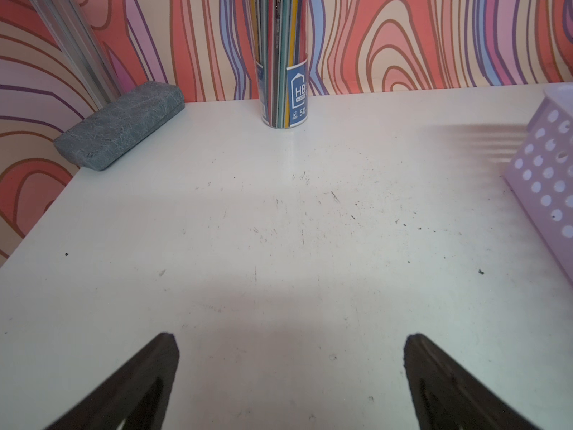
The approach-axis offset between the TCP and the shallow lavender perforated plastic basket at pixel [568, 176] is 4.2 inches.
To center on the shallow lavender perforated plastic basket at pixel [568, 176], the arm must translate right.
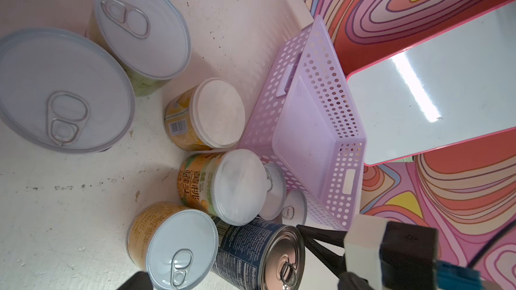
The approach-axis offset between the TCP and the pull-tab lid at pixel [59, 89] is 2.9 inches.
To center on the pull-tab lid at pixel [59, 89], the arm must translate left.
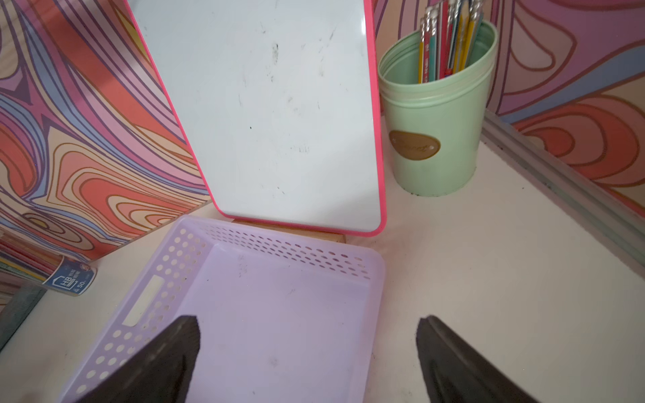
The approach-axis offset between the TCP and the basket at pixel [283, 298] is 6.4 inches.
To center on the basket at pixel [283, 298], the arm must translate left.
